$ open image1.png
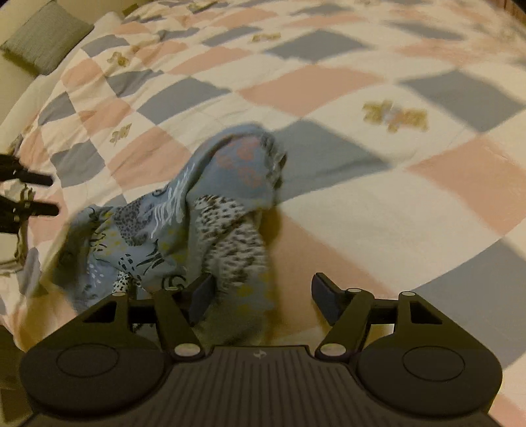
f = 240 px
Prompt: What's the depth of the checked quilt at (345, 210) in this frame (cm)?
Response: 21.6 cm.

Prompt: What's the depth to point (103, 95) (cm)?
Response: 49.8 cm.

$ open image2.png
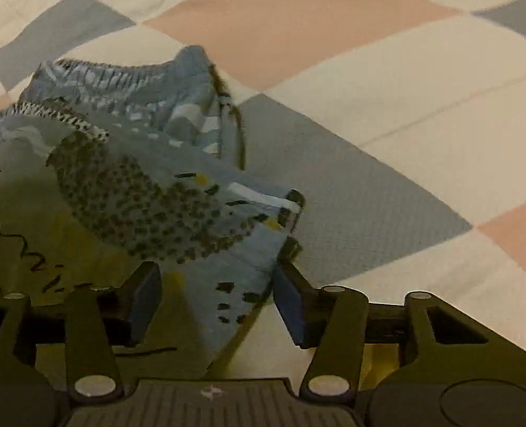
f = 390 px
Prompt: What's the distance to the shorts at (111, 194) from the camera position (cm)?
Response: 18.8 cm.

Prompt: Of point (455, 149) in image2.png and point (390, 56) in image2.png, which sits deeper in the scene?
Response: Point (390, 56) in image2.png.

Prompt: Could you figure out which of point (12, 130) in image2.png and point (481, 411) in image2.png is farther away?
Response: Point (12, 130) in image2.png.

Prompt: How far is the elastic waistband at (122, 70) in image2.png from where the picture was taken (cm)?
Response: 21.6 cm.

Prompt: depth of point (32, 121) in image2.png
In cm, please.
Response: 21.3 cm.

